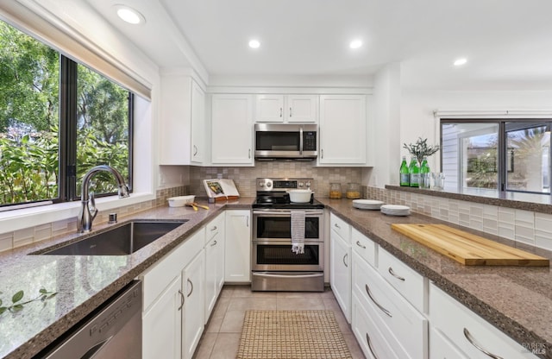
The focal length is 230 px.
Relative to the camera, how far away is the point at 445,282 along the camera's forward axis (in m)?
0.75

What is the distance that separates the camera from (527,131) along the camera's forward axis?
3.32 m

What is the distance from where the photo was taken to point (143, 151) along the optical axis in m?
2.15

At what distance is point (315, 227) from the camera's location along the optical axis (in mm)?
2395

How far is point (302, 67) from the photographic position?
2.54m

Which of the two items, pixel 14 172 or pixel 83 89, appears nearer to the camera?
pixel 14 172

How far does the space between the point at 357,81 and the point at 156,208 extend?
2584 mm

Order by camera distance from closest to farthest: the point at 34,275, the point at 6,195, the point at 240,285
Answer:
the point at 34,275
the point at 6,195
the point at 240,285

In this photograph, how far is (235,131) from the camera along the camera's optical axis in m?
2.81

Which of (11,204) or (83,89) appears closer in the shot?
(11,204)

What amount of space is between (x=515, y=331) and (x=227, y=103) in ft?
9.27

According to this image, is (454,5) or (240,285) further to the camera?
(240,285)

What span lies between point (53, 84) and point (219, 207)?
1406 millimetres

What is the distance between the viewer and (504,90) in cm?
323

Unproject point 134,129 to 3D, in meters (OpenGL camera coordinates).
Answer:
(-1.30, 0.47, -2.15)

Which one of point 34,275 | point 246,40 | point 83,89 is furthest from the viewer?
point 246,40

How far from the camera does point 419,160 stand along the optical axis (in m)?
2.09

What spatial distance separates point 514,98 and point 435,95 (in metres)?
1.11

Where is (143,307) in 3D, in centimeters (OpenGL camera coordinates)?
(-50, -49, -89)

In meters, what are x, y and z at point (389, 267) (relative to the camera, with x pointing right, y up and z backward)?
(0.56, -0.43, -1.14)

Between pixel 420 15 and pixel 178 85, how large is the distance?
2.13m

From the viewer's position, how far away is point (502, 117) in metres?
3.32

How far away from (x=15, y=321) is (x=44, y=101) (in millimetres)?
1300
